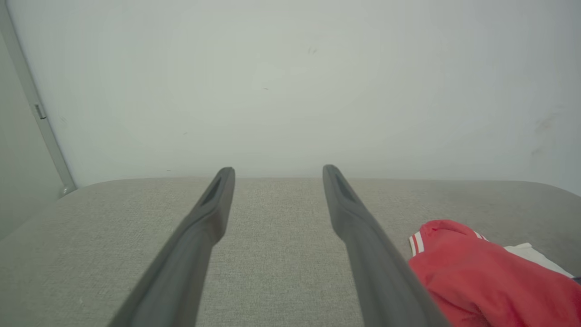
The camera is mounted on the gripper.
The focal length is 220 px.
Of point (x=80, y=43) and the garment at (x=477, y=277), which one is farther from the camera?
point (x=80, y=43)
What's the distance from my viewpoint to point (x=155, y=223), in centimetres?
31 centimetres
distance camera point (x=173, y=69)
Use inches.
20 inches
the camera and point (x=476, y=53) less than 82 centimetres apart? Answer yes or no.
yes
